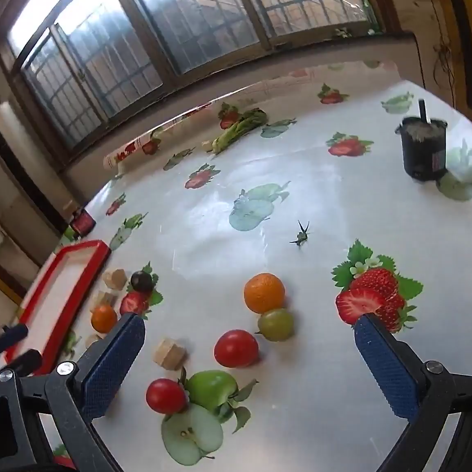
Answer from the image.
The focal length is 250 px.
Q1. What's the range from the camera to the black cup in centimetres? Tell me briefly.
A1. About 20.6 centimetres.

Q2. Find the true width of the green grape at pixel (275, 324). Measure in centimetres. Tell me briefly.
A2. About 2.8 centimetres.

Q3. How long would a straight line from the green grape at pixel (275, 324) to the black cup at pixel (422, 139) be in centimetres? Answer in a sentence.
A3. I'd say 24.0 centimetres.

